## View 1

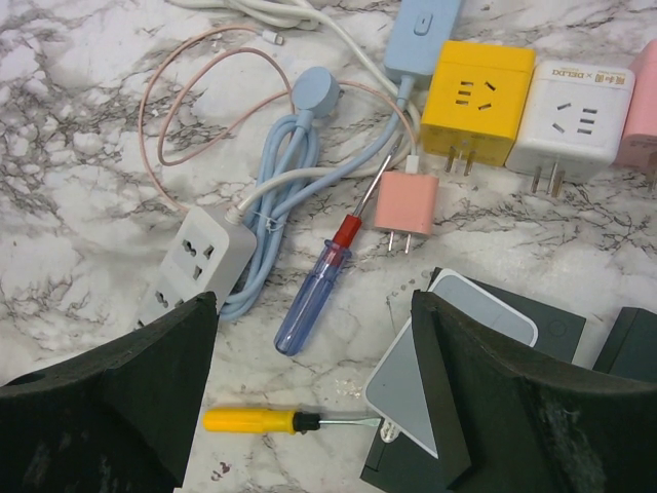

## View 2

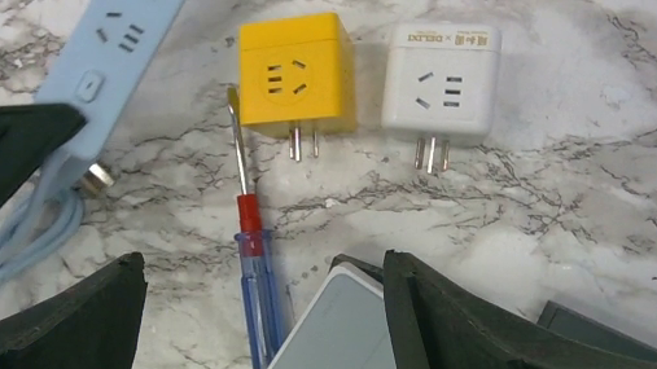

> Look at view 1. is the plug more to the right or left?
right
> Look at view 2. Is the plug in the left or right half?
right
